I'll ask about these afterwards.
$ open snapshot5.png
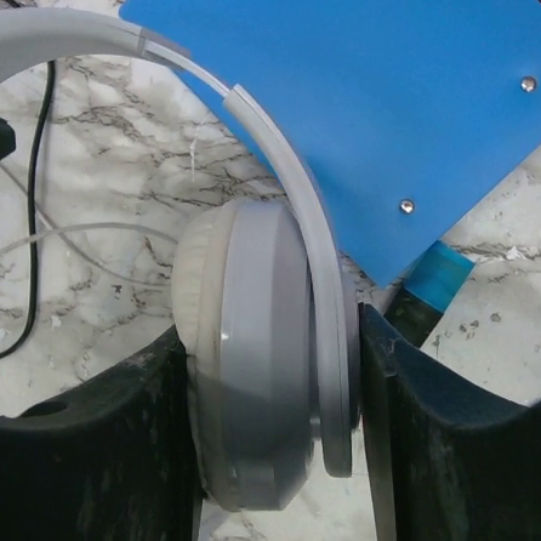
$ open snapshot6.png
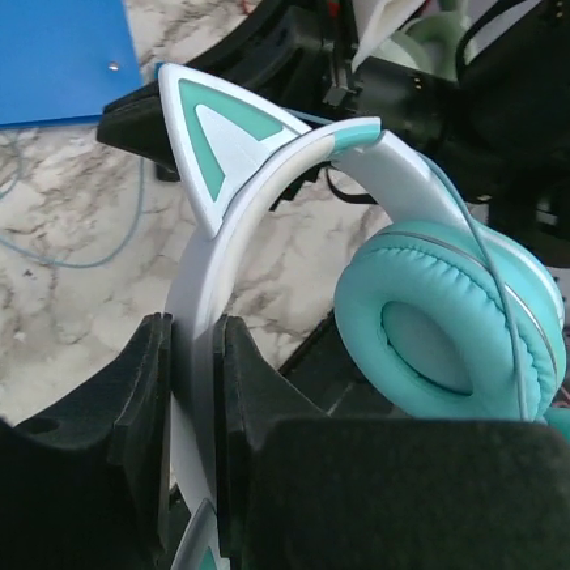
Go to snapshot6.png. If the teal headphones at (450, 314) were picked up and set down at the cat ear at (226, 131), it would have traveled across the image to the left.
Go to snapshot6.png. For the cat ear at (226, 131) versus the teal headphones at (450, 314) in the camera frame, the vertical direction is up.
